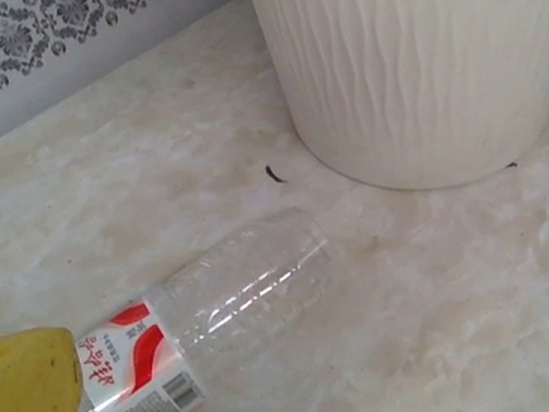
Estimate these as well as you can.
Would a gripper entering from the right border of the photo reach the bin at (420, 6) sooner than one entering from the left border? -> yes
To slide the bin at (420, 6) away from the centre of the photo, which side of it should I push, right or left? -> left
Swiping the lone bottle at (217, 313) away from the gripper: left or right, from the camera's view? -> left
